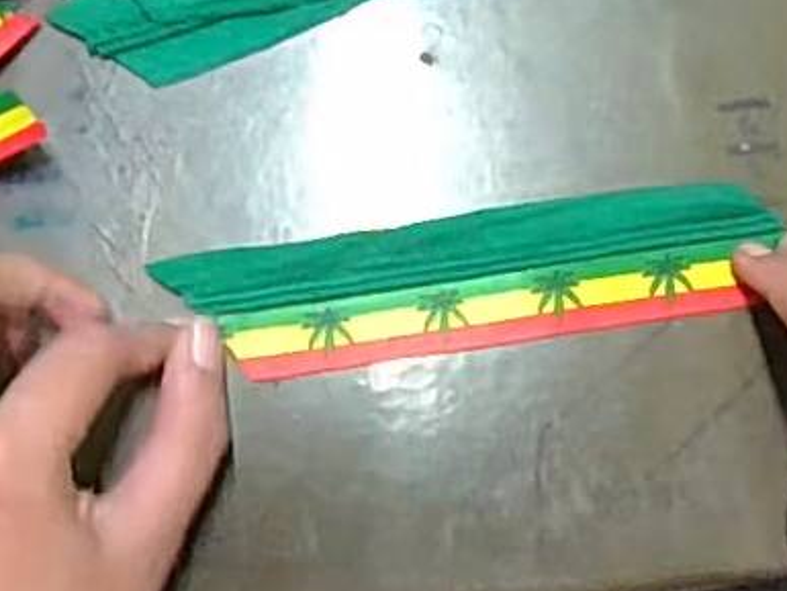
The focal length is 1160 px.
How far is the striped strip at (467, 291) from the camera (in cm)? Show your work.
Opposite edges: (187, 308), (779, 220)
True span ≈ 16.9 cm
Apparent span = sqrt((779 - 187)^2 + (308 - 220)^2) = 599 px
Distance from the camera = focal length * true span / apparent span = 1160 * 16.9 / 599 = 32.7 cm
